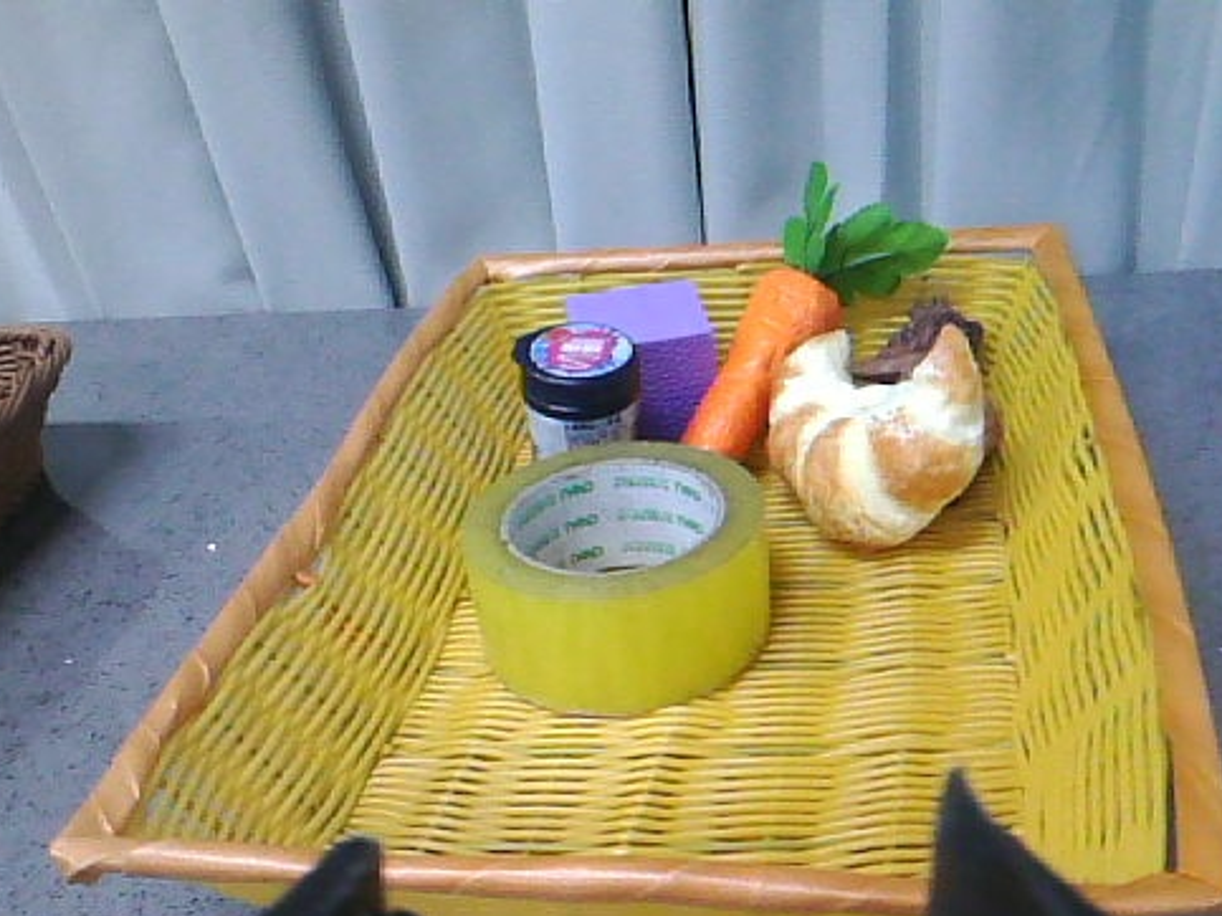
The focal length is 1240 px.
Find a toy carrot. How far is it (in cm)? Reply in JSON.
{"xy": [836, 264], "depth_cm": 57.6}
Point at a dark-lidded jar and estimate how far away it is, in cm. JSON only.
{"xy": [583, 368], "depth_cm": 48.6}
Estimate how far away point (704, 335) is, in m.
0.537
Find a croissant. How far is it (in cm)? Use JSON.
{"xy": [876, 456], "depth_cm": 47.3}
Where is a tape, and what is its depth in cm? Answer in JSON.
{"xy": [674, 588], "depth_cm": 40.8}
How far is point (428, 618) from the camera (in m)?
0.478
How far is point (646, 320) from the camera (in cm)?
55.3
